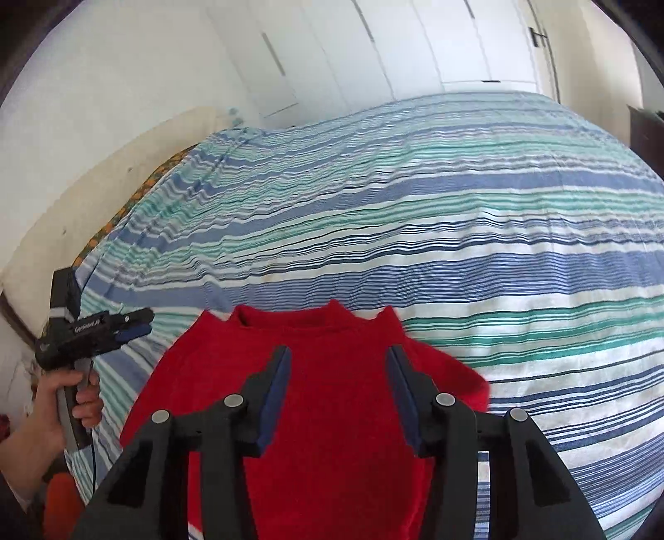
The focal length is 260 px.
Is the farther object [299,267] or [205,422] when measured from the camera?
[299,267]

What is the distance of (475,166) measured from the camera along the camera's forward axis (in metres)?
0.375

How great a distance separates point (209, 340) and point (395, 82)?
2015 mm

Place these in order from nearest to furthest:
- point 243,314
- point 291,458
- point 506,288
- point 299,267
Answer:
1. point 291,458
2. point 506,288
3. point 243,314
4. point 299,267

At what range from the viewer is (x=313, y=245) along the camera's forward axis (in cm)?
37.6

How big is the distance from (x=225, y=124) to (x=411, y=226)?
5.627 ft

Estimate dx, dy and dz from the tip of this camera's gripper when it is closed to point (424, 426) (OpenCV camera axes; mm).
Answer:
(27, 7, -63)

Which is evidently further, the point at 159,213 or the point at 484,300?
the point at 159,213

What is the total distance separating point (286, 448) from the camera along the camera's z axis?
0.175 m

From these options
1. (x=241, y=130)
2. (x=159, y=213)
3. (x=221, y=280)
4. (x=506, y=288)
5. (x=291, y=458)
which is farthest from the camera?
(x=241, y=130)

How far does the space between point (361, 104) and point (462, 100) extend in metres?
1.109

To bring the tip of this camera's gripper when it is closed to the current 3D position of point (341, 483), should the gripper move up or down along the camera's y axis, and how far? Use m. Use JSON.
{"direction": "down", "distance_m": 0.103}

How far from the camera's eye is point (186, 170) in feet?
2.915

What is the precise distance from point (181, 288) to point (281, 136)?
108.7 centimetres

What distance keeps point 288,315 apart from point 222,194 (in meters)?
0.747

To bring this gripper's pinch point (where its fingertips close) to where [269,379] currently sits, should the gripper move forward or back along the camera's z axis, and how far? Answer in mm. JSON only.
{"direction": "back", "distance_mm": 42}

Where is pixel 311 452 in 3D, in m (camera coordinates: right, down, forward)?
(-0.017, 0.128, 0.167)

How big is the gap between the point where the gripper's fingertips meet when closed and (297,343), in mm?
135

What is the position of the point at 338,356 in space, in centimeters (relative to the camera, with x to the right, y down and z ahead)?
(0.5, 6.4, 22.5)

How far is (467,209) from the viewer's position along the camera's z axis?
301 mm

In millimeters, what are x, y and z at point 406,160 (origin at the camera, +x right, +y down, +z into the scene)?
(151, -260, 475)

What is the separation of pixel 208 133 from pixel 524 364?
1.712 metres

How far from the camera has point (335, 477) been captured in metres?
0.146

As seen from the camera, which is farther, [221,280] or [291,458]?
[221,280]

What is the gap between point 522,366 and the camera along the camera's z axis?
6.03 inches

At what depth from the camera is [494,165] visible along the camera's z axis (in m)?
0.361

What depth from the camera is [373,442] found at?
0.159 m
